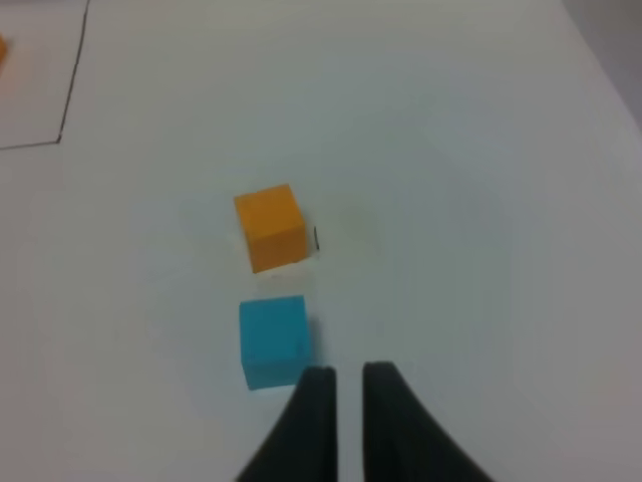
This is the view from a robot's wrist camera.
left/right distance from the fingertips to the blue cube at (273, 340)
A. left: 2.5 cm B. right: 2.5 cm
A
